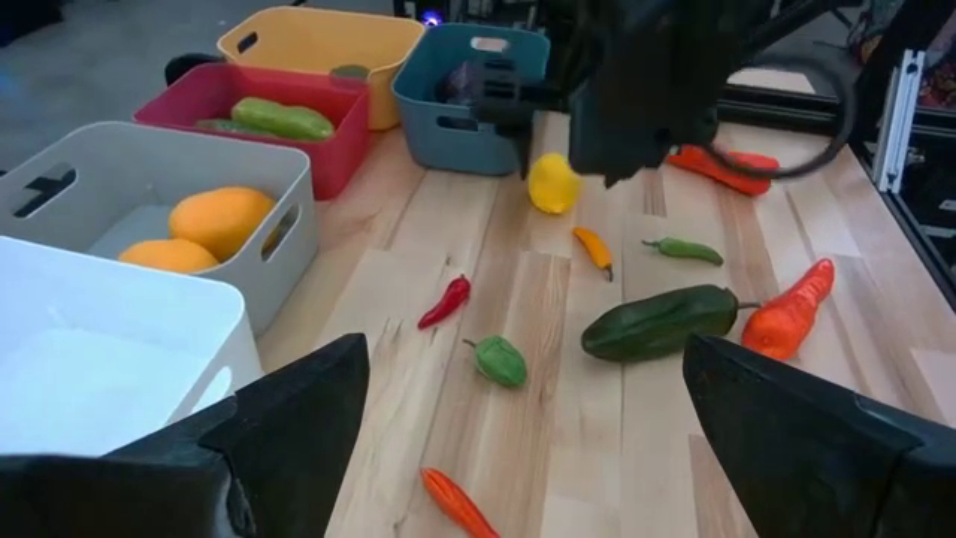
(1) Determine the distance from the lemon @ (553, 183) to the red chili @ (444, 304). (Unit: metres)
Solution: 0.155 metres.
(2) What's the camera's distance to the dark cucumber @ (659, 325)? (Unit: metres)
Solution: 0.339 metres.
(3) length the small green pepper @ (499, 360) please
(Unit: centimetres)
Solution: 4.0 centimetres.
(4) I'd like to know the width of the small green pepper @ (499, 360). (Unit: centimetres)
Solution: 2.7 centimetres.
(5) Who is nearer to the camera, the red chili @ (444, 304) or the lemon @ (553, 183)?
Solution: The red chili.
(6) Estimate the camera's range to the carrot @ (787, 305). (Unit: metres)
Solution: 0.346 metres.
